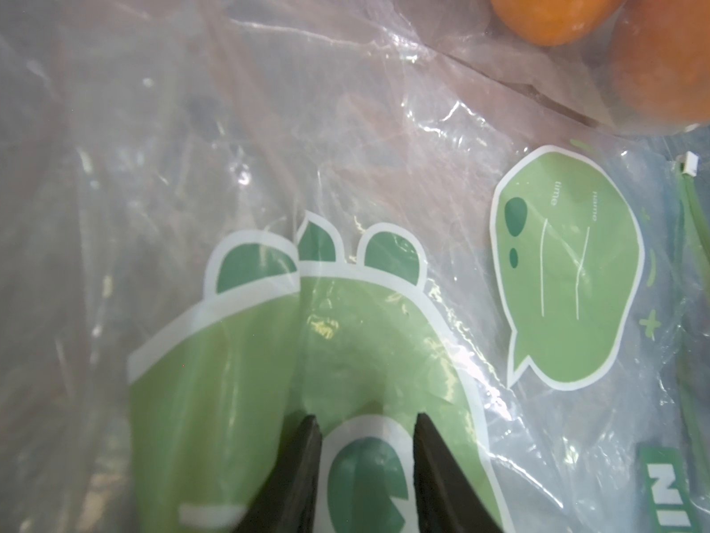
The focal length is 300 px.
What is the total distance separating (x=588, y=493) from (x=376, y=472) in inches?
4.61

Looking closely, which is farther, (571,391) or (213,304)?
(571,391)

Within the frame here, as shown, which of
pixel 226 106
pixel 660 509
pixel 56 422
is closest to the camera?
pixel 56 422

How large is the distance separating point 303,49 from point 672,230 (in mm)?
254

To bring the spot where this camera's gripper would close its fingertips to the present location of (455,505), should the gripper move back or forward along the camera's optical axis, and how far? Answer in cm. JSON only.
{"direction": "back", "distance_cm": 3.5}

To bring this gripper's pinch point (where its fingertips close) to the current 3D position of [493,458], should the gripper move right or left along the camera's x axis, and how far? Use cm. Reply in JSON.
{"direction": "right", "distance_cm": 5.2}

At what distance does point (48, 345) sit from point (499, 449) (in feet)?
0.509

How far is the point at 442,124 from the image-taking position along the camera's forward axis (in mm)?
133

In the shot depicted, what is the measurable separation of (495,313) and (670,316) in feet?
0.476

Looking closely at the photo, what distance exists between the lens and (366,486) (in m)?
0.101

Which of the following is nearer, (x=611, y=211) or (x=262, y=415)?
(x=262, y=415)

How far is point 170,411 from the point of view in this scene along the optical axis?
8.4 centimetres

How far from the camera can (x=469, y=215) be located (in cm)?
13.3

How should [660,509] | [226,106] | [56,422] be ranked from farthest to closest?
[660,509]
[226,106]
[56,422]

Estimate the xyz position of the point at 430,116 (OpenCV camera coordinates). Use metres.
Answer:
(0.034, -0.063, 0.131)

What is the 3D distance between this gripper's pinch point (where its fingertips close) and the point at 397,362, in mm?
24

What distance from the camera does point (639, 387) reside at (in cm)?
16.1

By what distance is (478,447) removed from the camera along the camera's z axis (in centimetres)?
11.9

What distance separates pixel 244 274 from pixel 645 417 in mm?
222

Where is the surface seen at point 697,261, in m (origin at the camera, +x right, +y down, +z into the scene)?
(0.242, -0.003, 0.199)

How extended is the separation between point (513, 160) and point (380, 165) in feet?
0.246

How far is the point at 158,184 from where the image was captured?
0.309ft

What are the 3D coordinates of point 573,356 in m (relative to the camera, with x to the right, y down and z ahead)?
(0.111, 0.043, 0.146)

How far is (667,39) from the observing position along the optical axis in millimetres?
109

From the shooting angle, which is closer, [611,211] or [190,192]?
[190,192]

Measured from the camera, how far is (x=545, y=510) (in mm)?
130

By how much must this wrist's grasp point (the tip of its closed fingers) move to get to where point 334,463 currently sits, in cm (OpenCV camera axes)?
(-1.1, 1.1, 0.3)
